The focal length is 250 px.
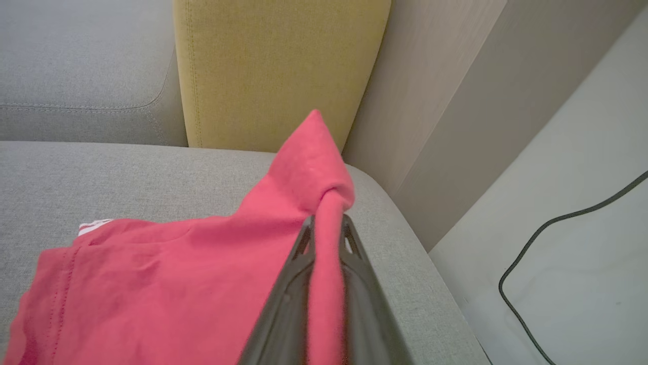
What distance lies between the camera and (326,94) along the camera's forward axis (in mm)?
418

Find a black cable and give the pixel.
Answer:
[526,247]

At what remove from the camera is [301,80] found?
0.386 meters

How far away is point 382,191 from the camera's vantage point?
0.374 m

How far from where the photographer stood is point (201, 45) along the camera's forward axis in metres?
0.326

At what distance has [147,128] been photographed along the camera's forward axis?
426 mm

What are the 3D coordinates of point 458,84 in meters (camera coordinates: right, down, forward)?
(0.165, -0.145, 0.304)

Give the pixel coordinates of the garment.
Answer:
[177, 274]

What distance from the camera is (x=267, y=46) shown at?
0.339 meters

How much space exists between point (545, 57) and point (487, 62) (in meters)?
0.102

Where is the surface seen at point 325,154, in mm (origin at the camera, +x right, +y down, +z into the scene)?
(0, -20, 105)

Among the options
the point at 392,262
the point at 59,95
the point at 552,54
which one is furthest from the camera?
the point at 59,95

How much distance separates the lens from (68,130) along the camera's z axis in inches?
14.51

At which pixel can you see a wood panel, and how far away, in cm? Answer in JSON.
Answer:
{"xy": [440, 101], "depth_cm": 32.9}

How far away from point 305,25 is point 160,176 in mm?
267

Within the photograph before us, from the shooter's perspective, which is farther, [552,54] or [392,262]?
[552,54]

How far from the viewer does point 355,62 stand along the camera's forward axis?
0.395 meters

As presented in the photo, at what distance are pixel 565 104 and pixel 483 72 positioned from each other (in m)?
0.228

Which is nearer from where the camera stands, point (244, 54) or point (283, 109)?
point (244, 54)

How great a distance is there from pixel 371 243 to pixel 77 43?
64.7 centimetres
